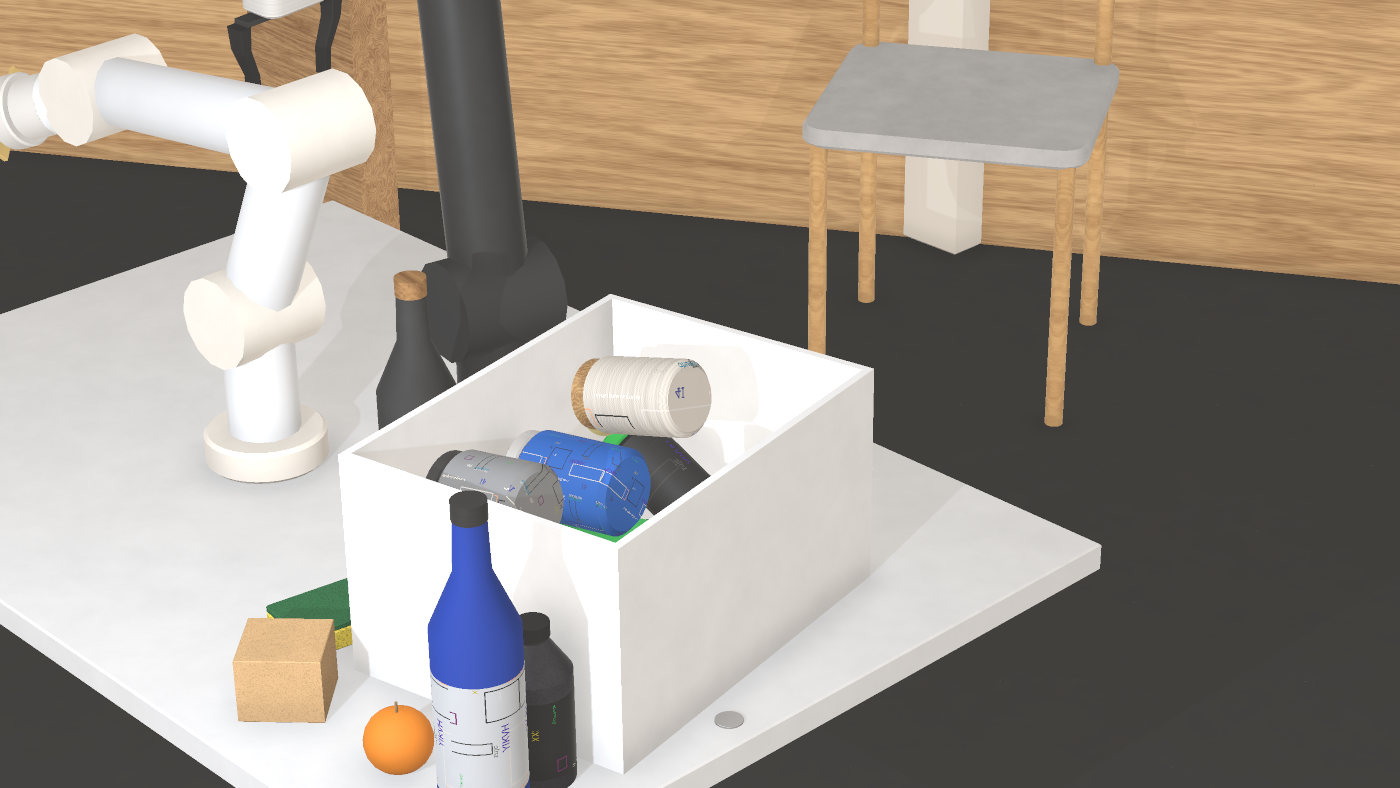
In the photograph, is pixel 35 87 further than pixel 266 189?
Yes

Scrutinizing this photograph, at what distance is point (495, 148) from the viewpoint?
2716 millimetres

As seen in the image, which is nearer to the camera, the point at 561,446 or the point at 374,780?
the point at 374,780

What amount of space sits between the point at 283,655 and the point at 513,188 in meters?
0.547

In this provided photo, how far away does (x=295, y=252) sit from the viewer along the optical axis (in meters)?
2.754

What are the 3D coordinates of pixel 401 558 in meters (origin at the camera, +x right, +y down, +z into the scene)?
(-0.259, 0.143, 2.454)

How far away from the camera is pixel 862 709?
3687mm

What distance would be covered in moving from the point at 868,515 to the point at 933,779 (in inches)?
38.22

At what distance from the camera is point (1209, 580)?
13.037 ft

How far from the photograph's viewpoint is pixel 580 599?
234.4 cm

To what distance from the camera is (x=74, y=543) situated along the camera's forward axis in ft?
9.057

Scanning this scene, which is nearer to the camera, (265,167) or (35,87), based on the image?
(265,167)

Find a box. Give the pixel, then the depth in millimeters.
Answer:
[285, 670], 2448 millimeters

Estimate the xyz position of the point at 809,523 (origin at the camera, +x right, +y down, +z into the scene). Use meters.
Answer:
(0.099, 0.117, 2.561)

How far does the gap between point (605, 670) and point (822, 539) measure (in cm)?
31.5

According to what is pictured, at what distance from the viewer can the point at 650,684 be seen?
94.31 inches

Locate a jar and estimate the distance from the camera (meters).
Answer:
(642, 396), 2.547 meters

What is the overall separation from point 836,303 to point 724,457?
2.108m

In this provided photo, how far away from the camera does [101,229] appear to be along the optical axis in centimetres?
513.3
